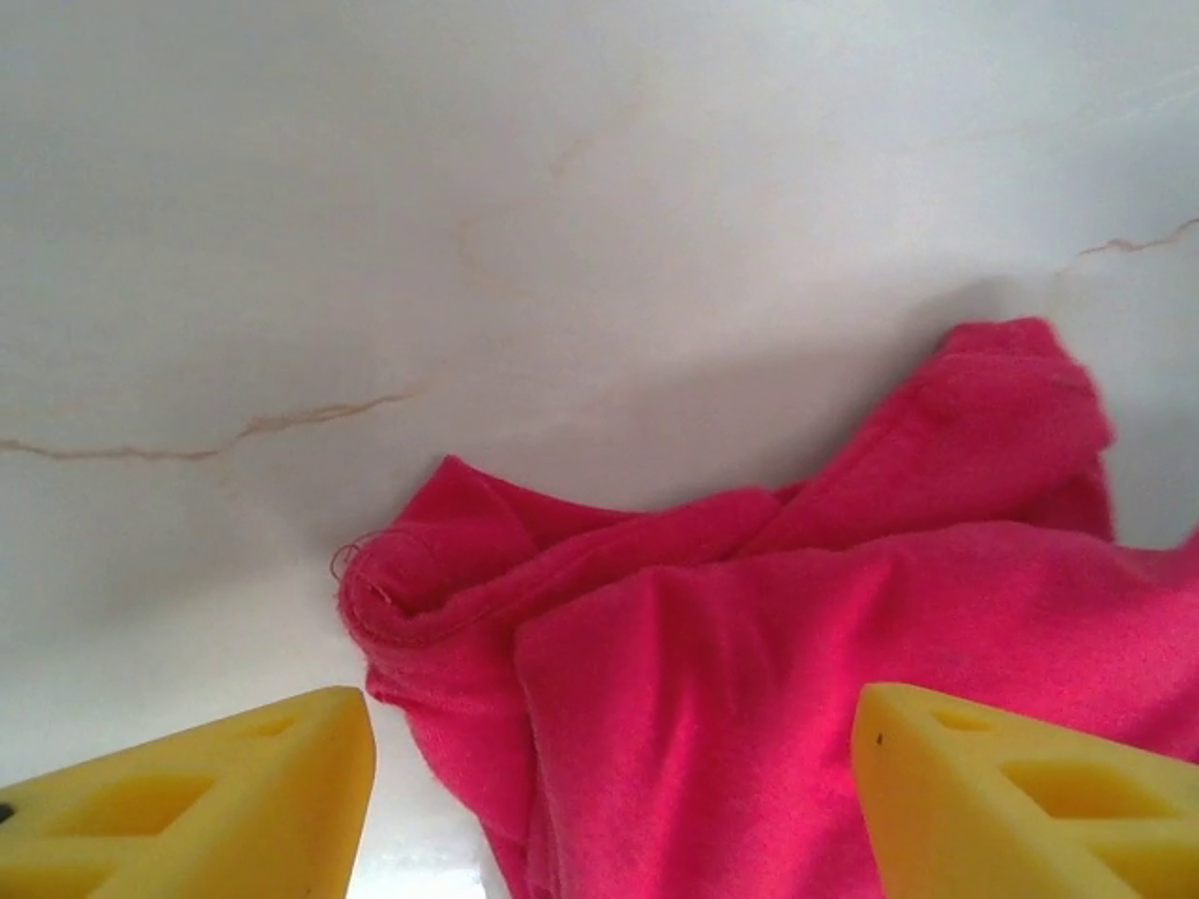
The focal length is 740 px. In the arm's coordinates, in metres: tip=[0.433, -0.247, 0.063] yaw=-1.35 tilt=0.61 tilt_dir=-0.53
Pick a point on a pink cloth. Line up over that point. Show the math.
Pink cloth: at (626, 684)
Spot straight below the gripper: (569, 687)
Gap right in the image ≈ 0.008 m
Gap up in the image ≈ -0.001 m
Image right, in the arm's axes = (cos(yaw), sin(yaw)) = (cos(-1.35), sin(-1.35)) = (0.219, -0.976)
Image up, in the arm's axes = (-sin(yaw), cos(yaw)) = (0.976, 0.219)
Move = gap right × image right + gap up × image up = 0.008 × (0.219, -0.976) + (-0.001) × (0.976, 0.219) = (0.001, -0.008) m
New position = tip + move = (0.433, -0.247) + (0.001, -0.008) = (0.434, -0.255) m
Distance to move = √(0.001² + (-0.008)²) = 0.008 m
Already lined up (within 0.02 m)? 0.008 < 0.02, so yes
